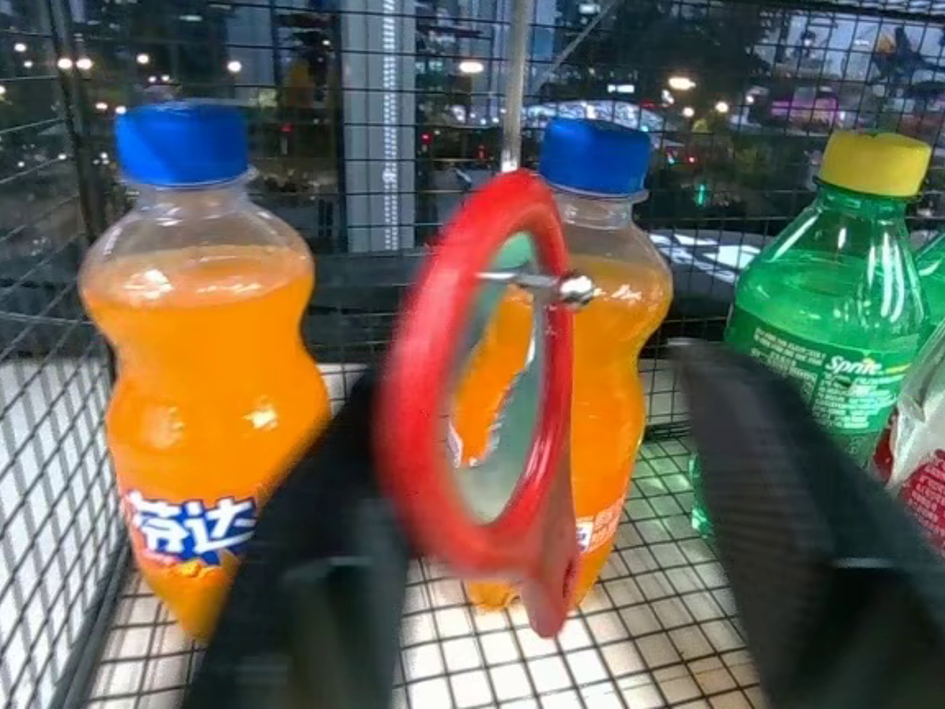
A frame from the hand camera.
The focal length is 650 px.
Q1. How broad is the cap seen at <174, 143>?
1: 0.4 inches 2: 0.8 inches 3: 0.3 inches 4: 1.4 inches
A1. 2

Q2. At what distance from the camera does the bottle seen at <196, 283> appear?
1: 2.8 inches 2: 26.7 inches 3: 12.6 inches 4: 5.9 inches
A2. 4

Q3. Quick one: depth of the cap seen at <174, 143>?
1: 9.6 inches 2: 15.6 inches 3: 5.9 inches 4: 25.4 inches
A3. 3

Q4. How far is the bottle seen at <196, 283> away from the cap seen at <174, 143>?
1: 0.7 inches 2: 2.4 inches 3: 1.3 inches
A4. 3

